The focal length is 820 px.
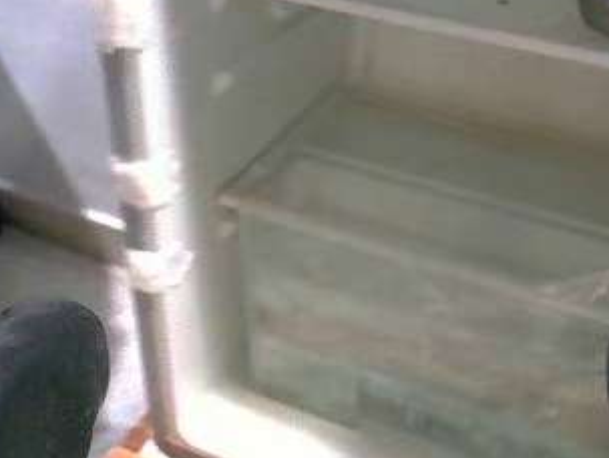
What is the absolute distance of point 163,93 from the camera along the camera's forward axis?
56.0 centimetres

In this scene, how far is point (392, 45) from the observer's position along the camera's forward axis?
0.81 metres

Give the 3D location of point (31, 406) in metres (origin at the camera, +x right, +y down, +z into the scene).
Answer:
(-0.026, 0.017, 0.077)

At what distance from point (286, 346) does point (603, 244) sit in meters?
0.29

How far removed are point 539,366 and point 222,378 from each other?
11.96 inches

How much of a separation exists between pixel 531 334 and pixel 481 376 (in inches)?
2.64

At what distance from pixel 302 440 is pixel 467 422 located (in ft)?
0.51

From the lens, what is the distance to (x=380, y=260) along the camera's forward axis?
25.18 inches

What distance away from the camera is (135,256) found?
0.62 m

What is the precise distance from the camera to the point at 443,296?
62.8 centimetres

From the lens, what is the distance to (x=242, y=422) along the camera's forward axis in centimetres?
75.8

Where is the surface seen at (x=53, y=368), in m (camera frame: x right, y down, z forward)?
(-0.026, 0.014, 0.083)

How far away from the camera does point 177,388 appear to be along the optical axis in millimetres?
715

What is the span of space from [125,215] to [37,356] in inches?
21.12

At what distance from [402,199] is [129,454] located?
36.5cm

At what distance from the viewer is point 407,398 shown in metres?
0.71

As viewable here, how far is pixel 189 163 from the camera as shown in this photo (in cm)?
61.4

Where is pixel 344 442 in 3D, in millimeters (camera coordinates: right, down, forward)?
(38, 199, 740)
